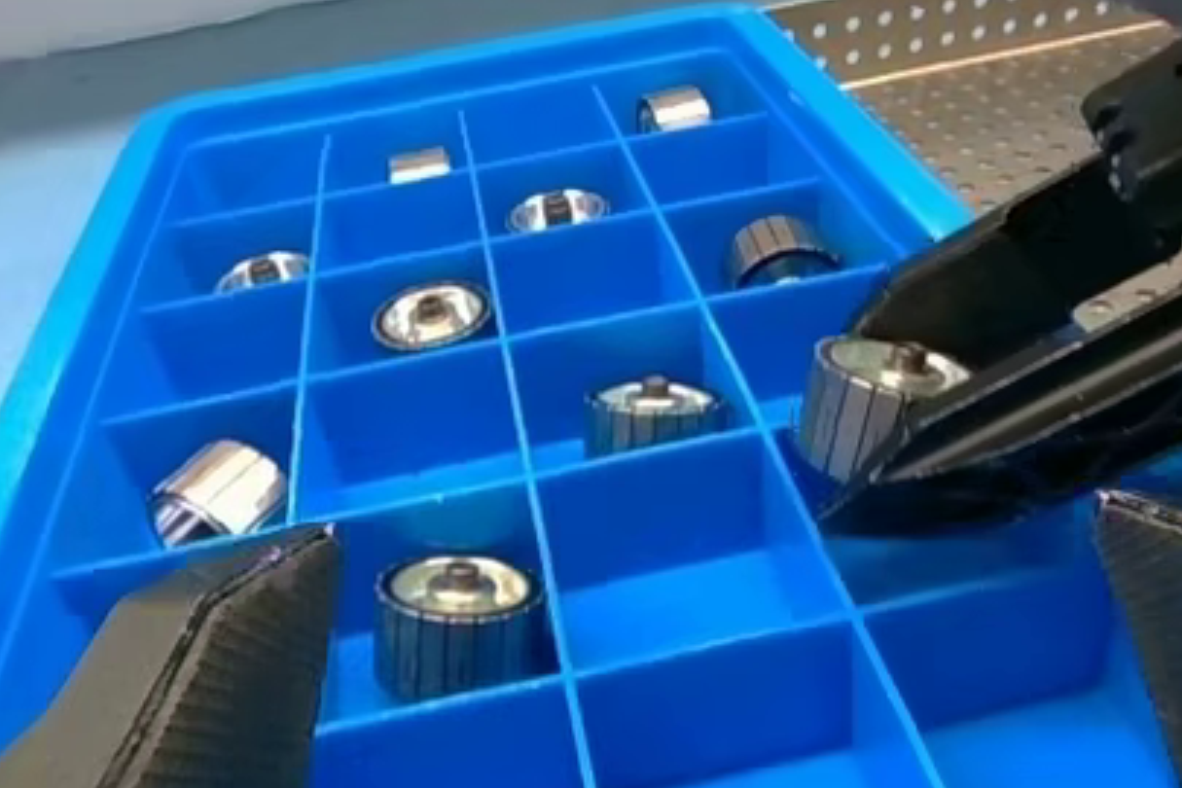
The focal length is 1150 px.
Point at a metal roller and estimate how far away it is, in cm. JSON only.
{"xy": [462, 614], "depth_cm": 22.0}
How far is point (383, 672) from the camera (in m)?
0.233
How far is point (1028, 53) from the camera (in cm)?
49.8
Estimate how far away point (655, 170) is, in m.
0.376
